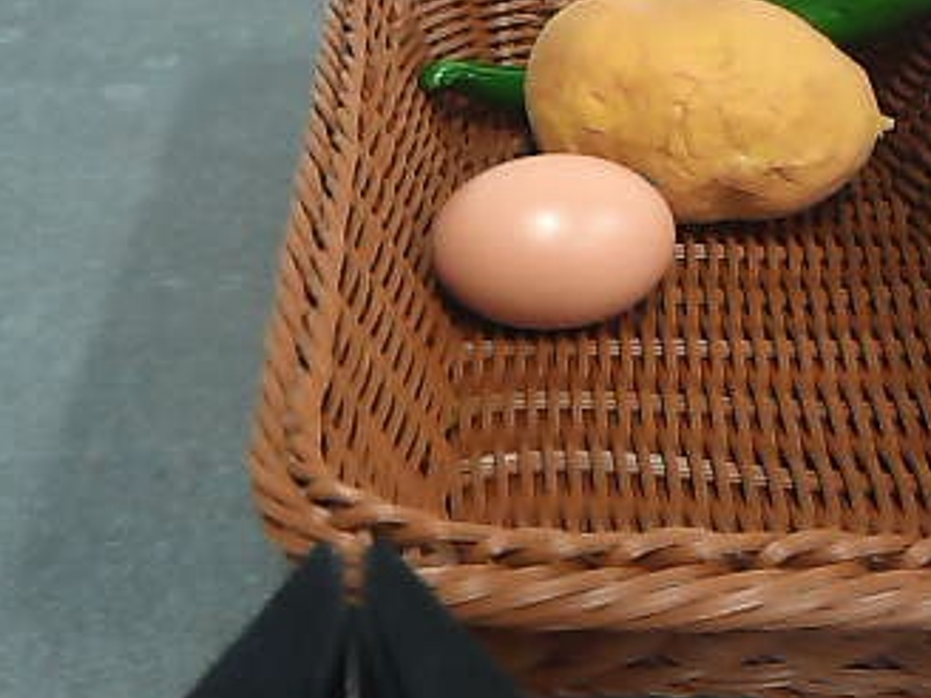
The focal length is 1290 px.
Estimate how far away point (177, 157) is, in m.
0.44
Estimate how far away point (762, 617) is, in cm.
19.0
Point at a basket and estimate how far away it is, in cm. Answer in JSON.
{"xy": [904, 452], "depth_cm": 28.7}
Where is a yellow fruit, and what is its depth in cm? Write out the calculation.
Pixel: (719, 97)
Endpoints: (551, 20), (851, 176)
Apparent size = sqrt((851 - 551)**2 + (176 - 20)**2) = 338 px
Real size ~ 9.0 cm
Distance from the camera = focal length * real size / apparent size = 1290 * 9.0 / 338 = 34.3 cm
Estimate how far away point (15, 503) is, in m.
0.30
